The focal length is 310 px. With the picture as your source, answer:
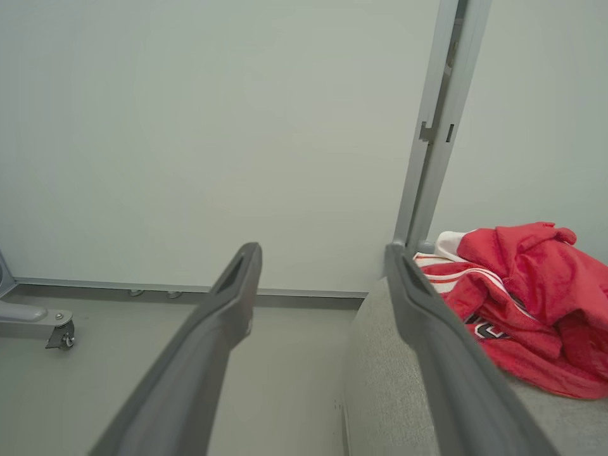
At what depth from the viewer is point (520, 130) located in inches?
23.30

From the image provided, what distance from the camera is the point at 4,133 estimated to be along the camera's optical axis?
0.609m

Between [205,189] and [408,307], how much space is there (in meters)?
0.634

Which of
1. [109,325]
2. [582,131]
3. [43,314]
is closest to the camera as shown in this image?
[582,131]

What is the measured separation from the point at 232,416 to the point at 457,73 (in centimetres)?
75.7

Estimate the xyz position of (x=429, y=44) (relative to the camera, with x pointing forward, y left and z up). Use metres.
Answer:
(0.533, -0.220, 0.324)

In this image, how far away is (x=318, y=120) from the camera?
59.5 centimetres

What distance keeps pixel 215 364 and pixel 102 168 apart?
0.709 m

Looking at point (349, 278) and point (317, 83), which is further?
point (349, 278)

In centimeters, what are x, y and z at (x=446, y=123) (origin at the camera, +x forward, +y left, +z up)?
(59.5, -27.8, 20.4)

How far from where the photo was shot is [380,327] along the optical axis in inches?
15.22

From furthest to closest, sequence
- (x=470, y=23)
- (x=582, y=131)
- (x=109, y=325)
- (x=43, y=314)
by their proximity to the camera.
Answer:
(x=109, y=325) > (x=43, y=314) > (x=582, y=131) > (x=470, y=23)

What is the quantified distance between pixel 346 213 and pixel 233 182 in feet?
0.827

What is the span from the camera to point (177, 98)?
0.580 metres

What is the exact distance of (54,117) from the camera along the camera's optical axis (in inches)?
23.40

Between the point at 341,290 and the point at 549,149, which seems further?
the point at 341,290

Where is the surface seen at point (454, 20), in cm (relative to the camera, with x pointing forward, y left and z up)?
(51.9, -26.0, 35.9)

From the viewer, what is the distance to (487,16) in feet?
1.670

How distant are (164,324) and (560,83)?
987 mm

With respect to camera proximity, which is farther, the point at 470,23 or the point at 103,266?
the point at 103,266

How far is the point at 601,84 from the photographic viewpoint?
0.545 metres

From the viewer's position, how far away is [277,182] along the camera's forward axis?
0.653 meters

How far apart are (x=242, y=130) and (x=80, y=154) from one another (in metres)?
0.338
